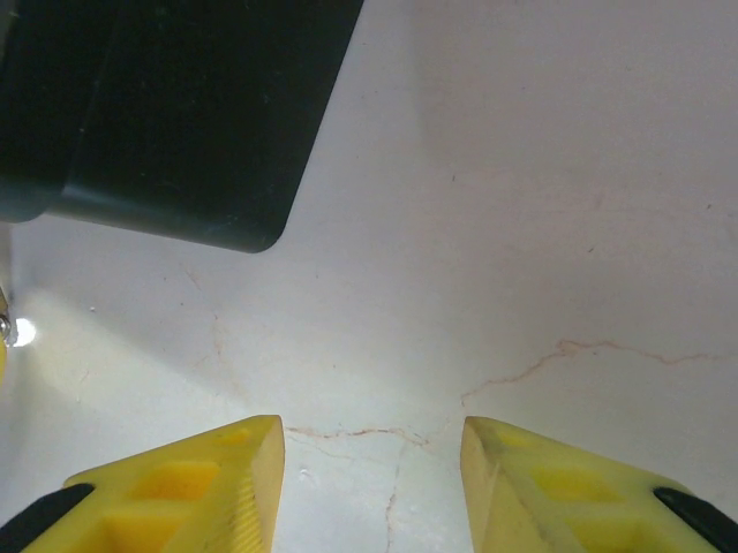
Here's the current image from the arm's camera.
Which one is closer to the lens, the surface at (x=268, y=445) or the surface at (x=363, y=114), in this image?

The surface at (x=268, y=445)

Give the depth of the surface at (x=27, y=455) relative to the camera. (Unit: centimetres) A rough figure will do.

19 cm

Which has the larger distance to the camera, the counter near (x=555, y=172) or the surface at (x=95, y=39)?

The counter near (x=555, y=172)

From where this photo was taken, how far away is the surface at (x=633, y=201) (centimetres)? A rough figure will do.

11 cm

